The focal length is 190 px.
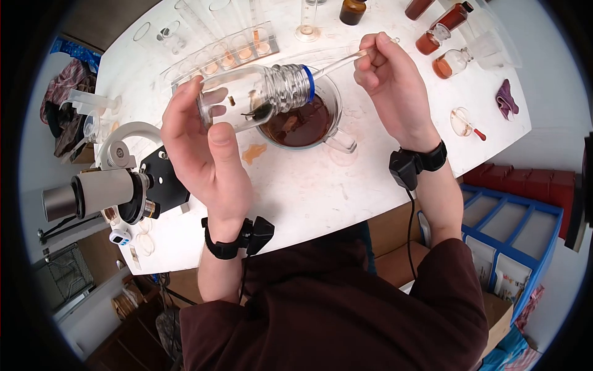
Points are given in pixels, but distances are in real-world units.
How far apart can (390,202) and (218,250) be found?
0.994ft

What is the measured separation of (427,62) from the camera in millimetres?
302

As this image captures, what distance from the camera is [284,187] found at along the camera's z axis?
31.8cm

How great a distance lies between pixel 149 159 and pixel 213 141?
20.3 cm

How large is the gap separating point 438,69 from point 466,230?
82.8 centimetres

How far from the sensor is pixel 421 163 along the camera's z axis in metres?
0.234

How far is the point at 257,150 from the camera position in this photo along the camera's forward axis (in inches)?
12.08

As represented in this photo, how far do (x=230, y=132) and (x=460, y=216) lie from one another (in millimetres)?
397

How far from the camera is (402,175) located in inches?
8.94

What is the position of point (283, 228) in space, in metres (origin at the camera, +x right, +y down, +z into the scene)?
(-0.044, 0.086, 0.327)

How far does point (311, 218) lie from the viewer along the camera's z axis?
0.326 meters

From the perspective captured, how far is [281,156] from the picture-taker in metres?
0.310

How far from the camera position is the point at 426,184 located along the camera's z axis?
0.266 m

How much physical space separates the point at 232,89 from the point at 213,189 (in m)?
0.100

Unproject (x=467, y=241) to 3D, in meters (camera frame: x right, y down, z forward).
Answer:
(0.775, 0.296, 0.645)

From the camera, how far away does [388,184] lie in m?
0.329

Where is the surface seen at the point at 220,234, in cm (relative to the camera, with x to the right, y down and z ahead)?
(-10.8, 6.6, 20.8)

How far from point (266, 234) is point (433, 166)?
0.828 ft
